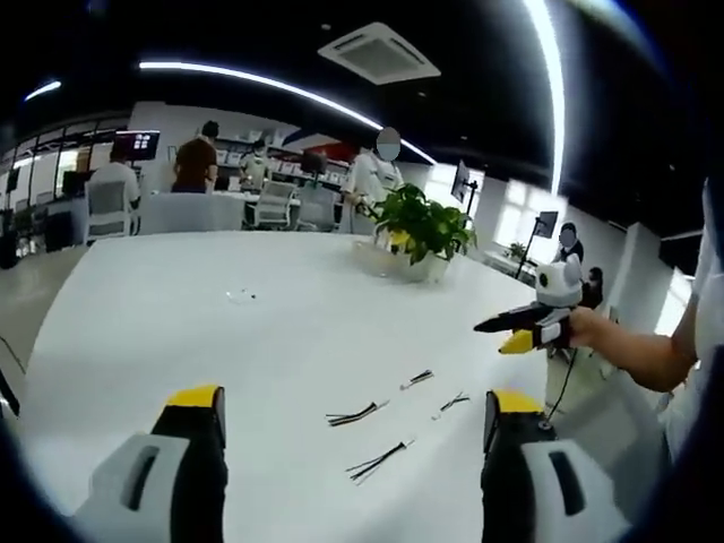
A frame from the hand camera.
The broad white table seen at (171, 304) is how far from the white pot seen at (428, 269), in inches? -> Roughly 29.2 in.
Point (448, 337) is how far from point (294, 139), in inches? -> Roughly 235.2 in.
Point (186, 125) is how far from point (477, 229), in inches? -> Roughly 277.6 in.
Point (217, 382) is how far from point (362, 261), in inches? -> Roughly 26.6 in.
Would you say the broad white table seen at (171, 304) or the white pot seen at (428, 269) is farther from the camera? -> Probably the white pot.
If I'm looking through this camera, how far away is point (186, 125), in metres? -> Roughly 3.129 m.
